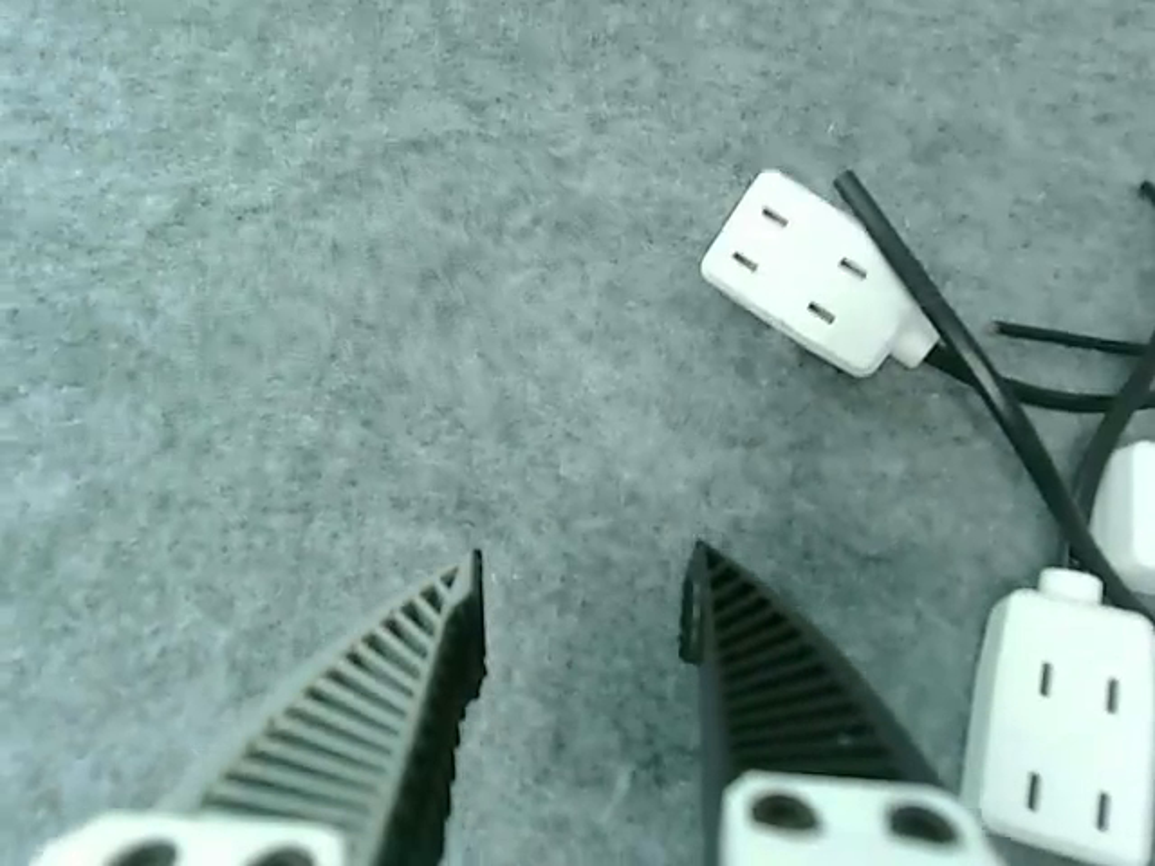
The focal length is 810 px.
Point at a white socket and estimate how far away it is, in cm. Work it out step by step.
Position in the image: (813, 271)
Edges: (730, 217), (932, 349)
Apparent size = √((932 − 730)² + (349 − 217)²) = 241 px
Actual size ≈ 5.7 cm
Distance from the camera = focal length × actual size ÷ apparent size = 810 × 5.7 ÷ 241 = 19.2 cm
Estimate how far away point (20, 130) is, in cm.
22.4
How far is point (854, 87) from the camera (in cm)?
24.1
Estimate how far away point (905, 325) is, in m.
0.190
